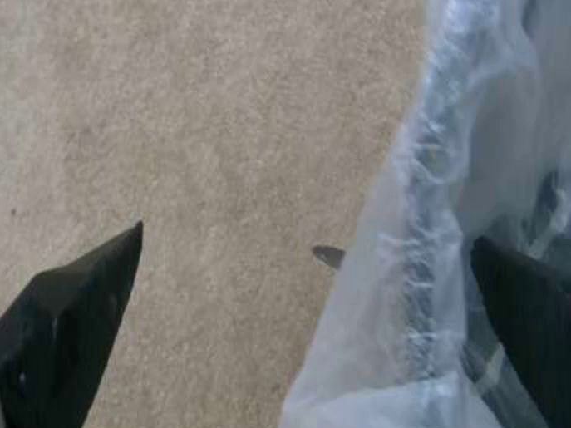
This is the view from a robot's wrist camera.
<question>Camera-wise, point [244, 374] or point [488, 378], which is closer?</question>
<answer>point [488, 378]</answer>
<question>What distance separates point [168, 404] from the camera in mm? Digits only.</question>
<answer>369</answer>
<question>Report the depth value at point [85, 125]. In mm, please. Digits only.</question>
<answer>440</answer>
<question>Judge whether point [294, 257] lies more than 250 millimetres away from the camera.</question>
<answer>Yes</answer>
